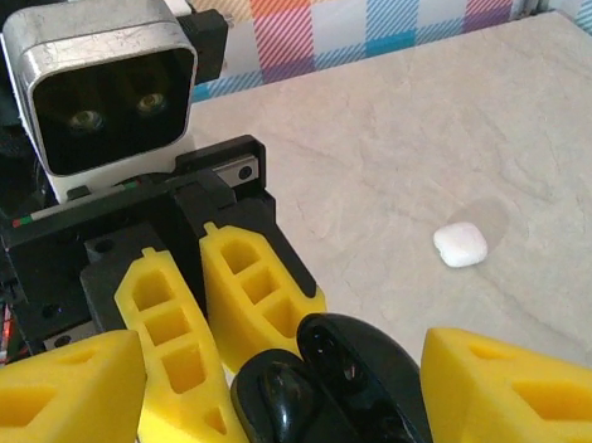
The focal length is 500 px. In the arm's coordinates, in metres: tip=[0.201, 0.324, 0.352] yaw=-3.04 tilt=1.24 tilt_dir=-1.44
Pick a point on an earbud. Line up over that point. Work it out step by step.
Earbud: at (284, 409)
Where the gripper would land: (290, 409)
Offset right in the image: about -0.001 m
Offset up in the image: about 0.000 m
Image right, in the arm's axes = (cos(yaw), sin(yaw)) = (cos(-3.04), sin(-3.04)) = (-0.995, -0.101)
Image up, in the arm's axes = (-sin(yaw), cos(yaw)) = (0.101, -0.995)
Move = offset right * image right + offset up * image up = -0.001 * (-0.995, -0.101) + 0.000 * (0.101, -0.995) = (0.001, 0.000) m
Target = tip + move = (0.201, 0.324) + (0.001, 0.000) = (0.202, 0.324) m
Distance to move = sqrt(0.001^2 + 0.000^2) = 0.001 m
Lined up already (within 0.02 m)? 0.001 < 0.02, so yes
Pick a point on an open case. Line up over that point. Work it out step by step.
Open case: at (368, 394)
Where the gripper would land: (290, 409)
Offset right in the image: about 0.018 m
Offset up in the image: about 0.002 m
Image right, in the arm's axes = (cos(yaw), sin(yaw)) = (cos(-3.04), sin(-3.04)) = (-0.995, -0.101)
Image up, in the arm's axes = (-sin(yaw), cos(yaw)) = (0.101, -0.995)
Move = offset right * image right + offset up * image up = 0.018 * (-0.995, -0.101) + 0.002 * (0.101, -0.995) = (-0.018, -0.004) m
Target = tip + move = (0.201, 0.324) + (-0.018, -0.004) = (0.183, 0.320) m
Distance to move = sqrt((-0.018)^2 + (-0.004)^2) = 0.018 m
Lined up already (within 0.02 m)? 0.018 < 0.02, so yes
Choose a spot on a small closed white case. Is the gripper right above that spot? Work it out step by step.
Small closed white case: at (461, 243)
Where the gripper would land: (290, 409)
Offset right in the image: about 0.154 m
Offset up in the image: about 0.244 m
Image right, in the arm's axes = (cos(yaw), sin(yaw)) = (cos(-3.04), sin(-3.04)) = (-0.995, -0.101)
Image up, in the arm's axes = (-sin(yaw), cos(yaw)) = (0.101, -0.995)
Move = offset right * image right + offset up * image up = 0.154 * (-0.995, -0.101) + 0.244 * (0.101, -0.995) = (-0.129, -0.258) m
Target = tip + move = (0.201, 0.324) + (-0.129, -0.258) = (0.072, 0.066) m
Distance to move = sqrt((-0.129)^2 + (-0.258)^2) = 0.288 m
Lined up (within 0.02 m)? 0.288 >= 0.02, so no
